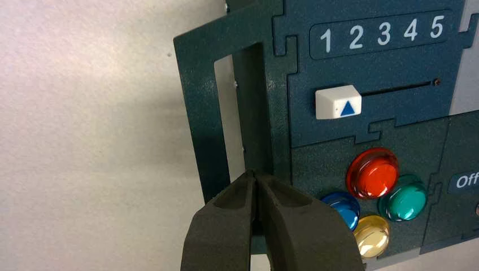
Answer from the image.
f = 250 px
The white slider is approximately 0.020m in width.
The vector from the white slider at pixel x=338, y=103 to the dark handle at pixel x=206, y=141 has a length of 0.062m.
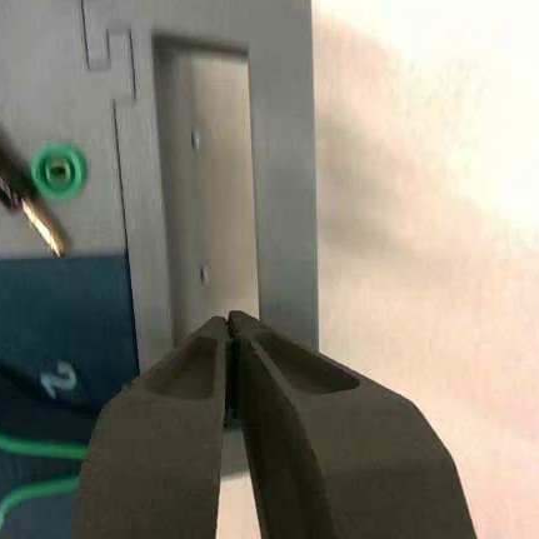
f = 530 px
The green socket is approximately 0.014m in width.
